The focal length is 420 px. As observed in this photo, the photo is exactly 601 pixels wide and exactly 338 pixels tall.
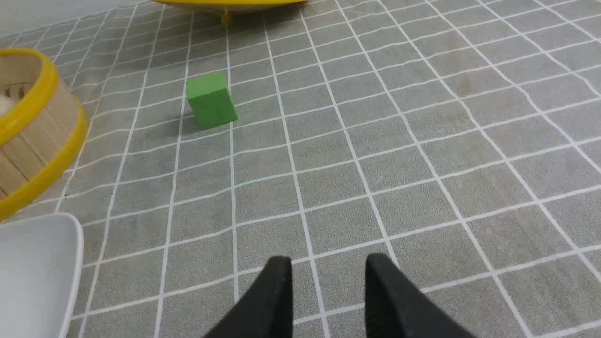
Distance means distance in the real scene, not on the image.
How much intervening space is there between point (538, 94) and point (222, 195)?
0.264m

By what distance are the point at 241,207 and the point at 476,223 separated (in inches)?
6.31

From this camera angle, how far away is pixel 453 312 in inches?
8.86

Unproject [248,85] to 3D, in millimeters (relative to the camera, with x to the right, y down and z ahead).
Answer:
(-63, -95, 443)

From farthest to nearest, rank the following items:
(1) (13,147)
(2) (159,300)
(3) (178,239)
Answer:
1. (1) (13,147)
2. (3) (178,239)
3. (2) (159,300)

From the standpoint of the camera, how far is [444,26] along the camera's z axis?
455 mm

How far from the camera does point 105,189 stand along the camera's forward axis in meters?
0.358

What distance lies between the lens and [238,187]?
32.9 centimetres

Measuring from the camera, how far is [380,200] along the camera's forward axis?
292 millimetres

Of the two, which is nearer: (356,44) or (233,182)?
(233,182)

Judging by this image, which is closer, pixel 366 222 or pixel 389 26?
pixel 366 222

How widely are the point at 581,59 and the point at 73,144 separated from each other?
18.15 inches

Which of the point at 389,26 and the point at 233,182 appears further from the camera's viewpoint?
the point at 389,26

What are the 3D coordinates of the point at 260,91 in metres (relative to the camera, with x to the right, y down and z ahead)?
(-0.049, -0.086, 0.429)

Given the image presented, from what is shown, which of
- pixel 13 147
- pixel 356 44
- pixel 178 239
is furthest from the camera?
pixel 356 44

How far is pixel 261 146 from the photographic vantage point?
362 mm

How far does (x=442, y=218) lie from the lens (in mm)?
272

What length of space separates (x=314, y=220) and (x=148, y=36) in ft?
1.433

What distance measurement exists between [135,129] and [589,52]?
42.2cm

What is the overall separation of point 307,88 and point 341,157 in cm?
11.2

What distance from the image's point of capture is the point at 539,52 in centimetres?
38.7

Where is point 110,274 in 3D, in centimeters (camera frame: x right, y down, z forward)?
(-13.4, 6.6, 28.9)

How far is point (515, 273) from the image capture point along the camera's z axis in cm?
23.5
